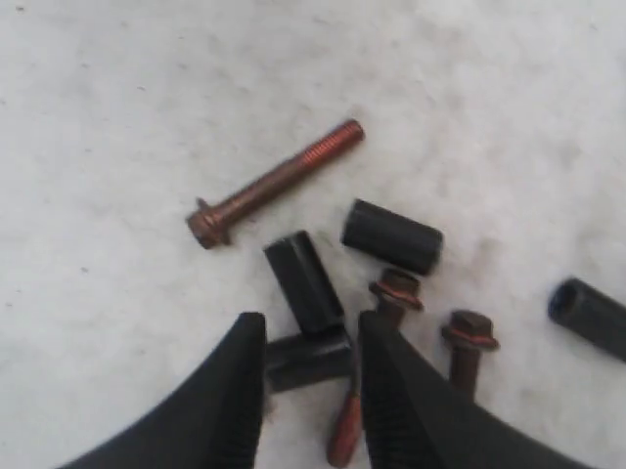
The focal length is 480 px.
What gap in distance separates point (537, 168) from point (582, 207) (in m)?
0.023

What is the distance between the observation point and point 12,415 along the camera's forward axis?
185mm

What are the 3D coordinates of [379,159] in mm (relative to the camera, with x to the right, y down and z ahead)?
(25, -20, 185)

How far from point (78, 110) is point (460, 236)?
154 mm

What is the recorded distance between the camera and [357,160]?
0.606 ft

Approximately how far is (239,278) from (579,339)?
0.436 feet

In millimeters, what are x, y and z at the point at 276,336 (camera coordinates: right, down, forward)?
(-15, 48, 185)

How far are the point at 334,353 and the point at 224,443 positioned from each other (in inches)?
4.18

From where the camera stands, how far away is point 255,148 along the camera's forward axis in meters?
0.185

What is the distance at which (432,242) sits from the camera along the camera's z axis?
0.559 ft

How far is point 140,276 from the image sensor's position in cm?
18.5

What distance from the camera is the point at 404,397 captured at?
0.258ft

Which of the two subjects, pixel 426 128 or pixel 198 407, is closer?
pixel 198 407

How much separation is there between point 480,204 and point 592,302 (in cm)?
5.1

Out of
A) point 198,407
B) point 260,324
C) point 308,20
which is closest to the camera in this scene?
point 198,407

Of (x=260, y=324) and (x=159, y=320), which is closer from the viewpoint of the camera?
(x=260, y=324)

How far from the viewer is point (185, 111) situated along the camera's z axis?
184 mm

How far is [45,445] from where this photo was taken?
185 mm

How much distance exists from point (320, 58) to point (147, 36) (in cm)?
6.7

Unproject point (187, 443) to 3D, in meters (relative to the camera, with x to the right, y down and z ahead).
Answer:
(-0.017, 0.031, 0.064)

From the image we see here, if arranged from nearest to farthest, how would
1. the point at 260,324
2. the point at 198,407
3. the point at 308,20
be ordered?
the point at 198,407
the point at 260,324
the point at 308,20

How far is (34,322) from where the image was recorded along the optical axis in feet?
0.606
